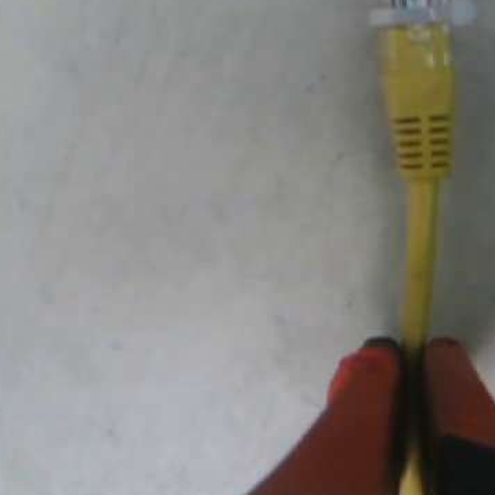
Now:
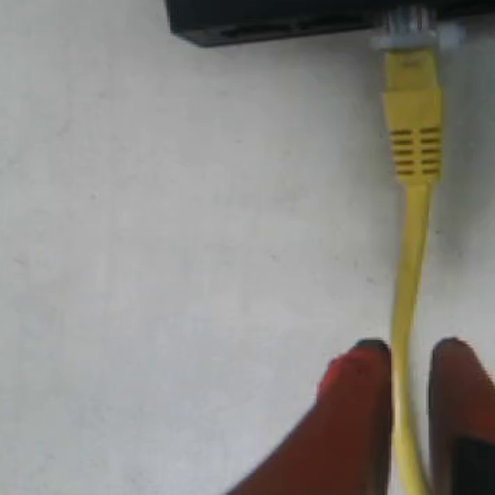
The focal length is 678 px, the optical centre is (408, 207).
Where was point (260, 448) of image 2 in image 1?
on the gripper
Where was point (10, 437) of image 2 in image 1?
[289, 38]
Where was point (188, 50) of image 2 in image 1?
out of view
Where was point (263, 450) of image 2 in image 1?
on the gripper
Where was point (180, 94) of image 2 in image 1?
out of view
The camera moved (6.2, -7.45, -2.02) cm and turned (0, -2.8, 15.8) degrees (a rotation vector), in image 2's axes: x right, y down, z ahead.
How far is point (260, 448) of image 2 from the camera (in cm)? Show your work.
Match in image 1: it moves with the camera, so can't triangulate
Depth by eye: about 7.9 cm
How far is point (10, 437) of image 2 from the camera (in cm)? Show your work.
Match in image 1: (289, 38)
Lens distortion: too large to triangulate
Depth by eye: about 14.8 cm
